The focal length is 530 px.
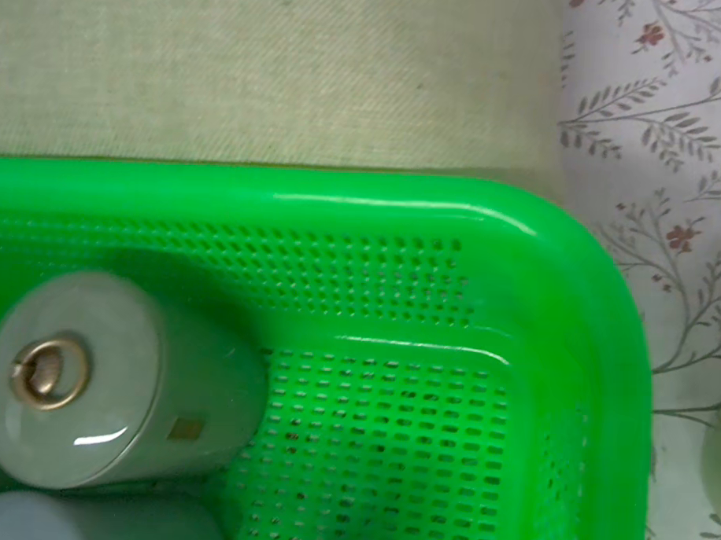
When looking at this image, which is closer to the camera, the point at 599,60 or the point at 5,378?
the point at 5,378

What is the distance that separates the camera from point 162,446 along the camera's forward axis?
22.3cm

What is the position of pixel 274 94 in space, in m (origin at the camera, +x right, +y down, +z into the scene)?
(-0.029, -0.060, 0.215)

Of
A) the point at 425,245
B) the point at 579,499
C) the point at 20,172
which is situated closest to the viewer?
the point at 579,499

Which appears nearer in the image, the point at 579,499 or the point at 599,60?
the point at 579,499

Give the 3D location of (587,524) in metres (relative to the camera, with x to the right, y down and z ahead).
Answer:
(0.068, 0.072, 0.143)

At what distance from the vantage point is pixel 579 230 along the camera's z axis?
0.553ft

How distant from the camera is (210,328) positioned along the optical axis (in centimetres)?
25.9

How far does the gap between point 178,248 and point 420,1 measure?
0.466ft

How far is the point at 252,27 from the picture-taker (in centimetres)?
21.7

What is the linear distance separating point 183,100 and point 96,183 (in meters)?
0.05

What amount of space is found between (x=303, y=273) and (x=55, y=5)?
0.441ft

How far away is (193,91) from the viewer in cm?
22.5

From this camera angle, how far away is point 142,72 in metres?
0.23

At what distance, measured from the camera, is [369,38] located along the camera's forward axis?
0.676ft

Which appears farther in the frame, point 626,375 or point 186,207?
point 186,207

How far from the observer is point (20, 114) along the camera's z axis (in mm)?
255

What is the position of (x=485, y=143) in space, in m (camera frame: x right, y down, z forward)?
(0.048, -0.044, 0.199)

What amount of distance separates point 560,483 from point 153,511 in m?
0.17

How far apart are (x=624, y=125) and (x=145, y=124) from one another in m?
0.23

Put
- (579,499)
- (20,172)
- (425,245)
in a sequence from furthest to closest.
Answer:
1. (20,172)
2. (425,245)
3. (579,499)

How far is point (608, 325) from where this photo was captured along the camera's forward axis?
0.16 metres

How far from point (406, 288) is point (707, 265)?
15.0cm
